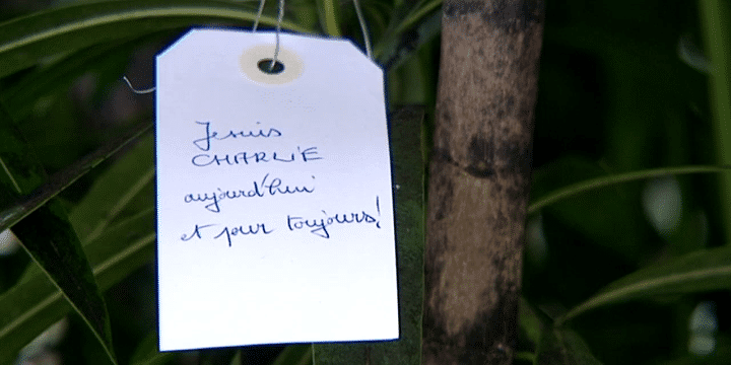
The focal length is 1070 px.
Which is farther away in this picture, the paper tag near [272, 194] or the spot at pixel [149, 6]?
Answer:
spot at pixel [149, 6]
As seen in the photo, which lies farther from the camera: the spot at pixel [493, 186] or the spot at pixel [15, 101]?
Answer:
spot at pixel [15, 101]
Find the real distance, not the image one, between the paper tag near [272, 194] and the spot at pixel [161, 62]. Measure in centimeters. Round it.
Answer:
5
distance the spot at pixel [149, 6] and the spot at pixel [493, 186]
Measure in centimeters. Round it.
Answer:
15
From this vantage point, how far off is the spot at pixel [161, 62]? Measure in centimeters. Round it.
Answer:
33
